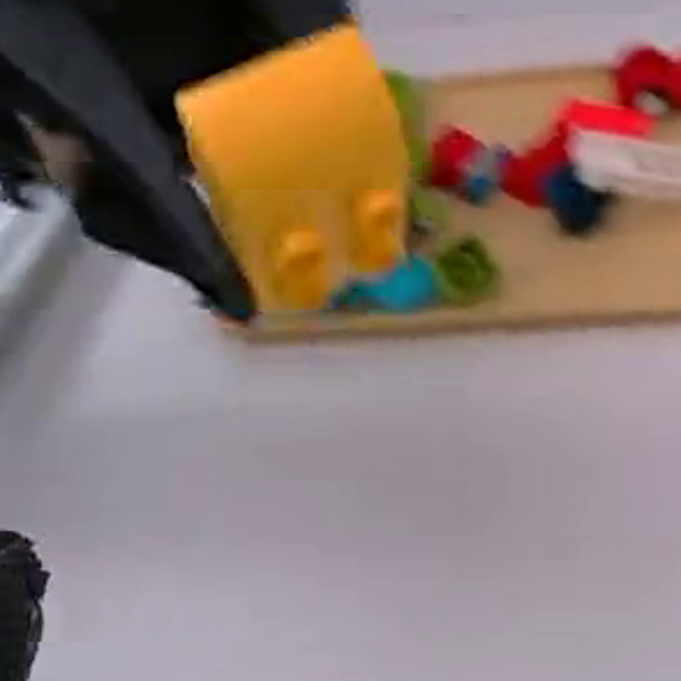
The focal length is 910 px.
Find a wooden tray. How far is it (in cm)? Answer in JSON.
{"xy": [661, 259], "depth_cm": 51.9}
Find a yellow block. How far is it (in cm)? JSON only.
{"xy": [296, 144], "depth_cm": 14.1}
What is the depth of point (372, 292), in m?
0.502
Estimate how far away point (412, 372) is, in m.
0.481
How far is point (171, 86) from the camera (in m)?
0.221
